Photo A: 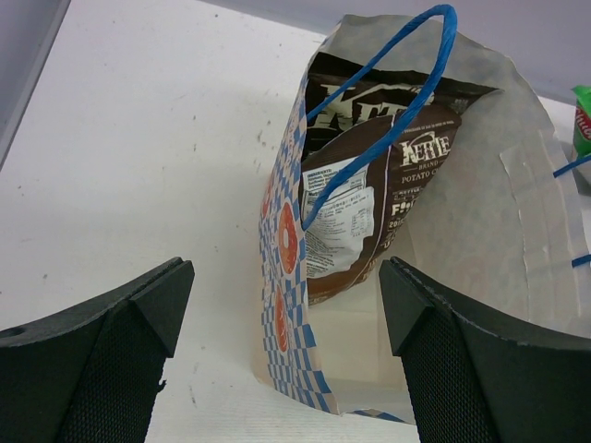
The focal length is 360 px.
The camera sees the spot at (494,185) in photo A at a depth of 322 mm.
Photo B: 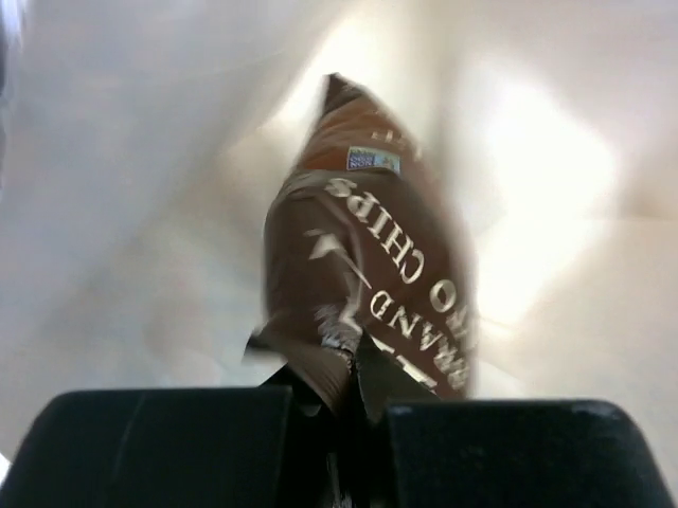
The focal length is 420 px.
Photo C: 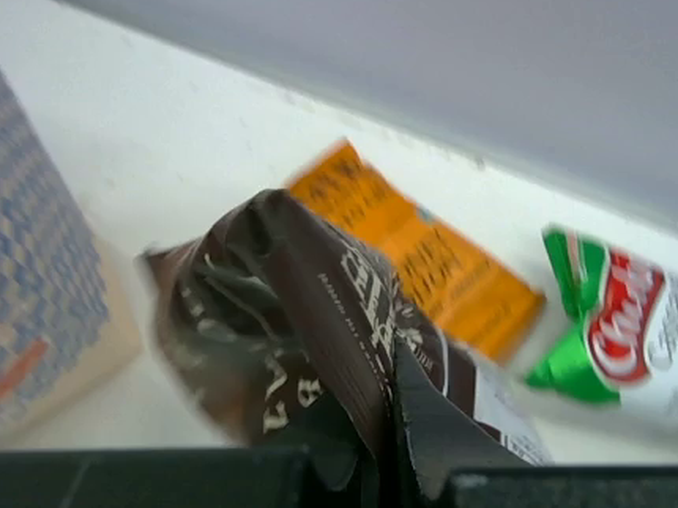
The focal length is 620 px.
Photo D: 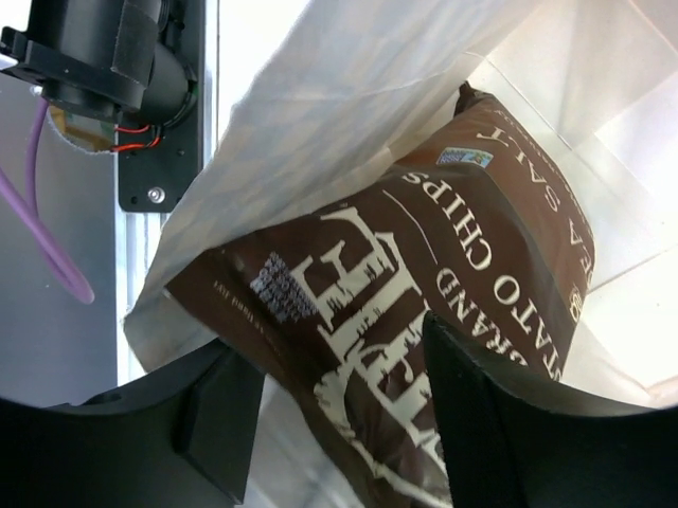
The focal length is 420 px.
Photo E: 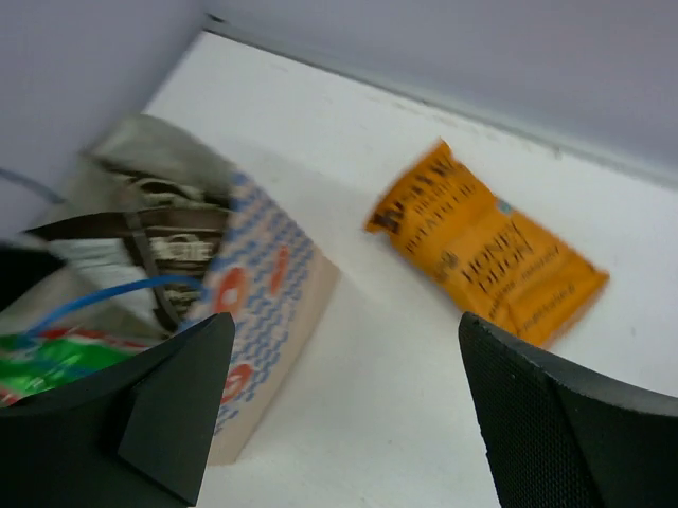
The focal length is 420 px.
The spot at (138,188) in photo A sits 456 mm from the camera.
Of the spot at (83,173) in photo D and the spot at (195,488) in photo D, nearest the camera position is the spot at (195,488) in photo D.
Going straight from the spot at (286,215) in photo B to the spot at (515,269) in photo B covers 314 mm.
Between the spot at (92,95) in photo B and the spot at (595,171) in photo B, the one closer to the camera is the spot at (92,95) in photo B.
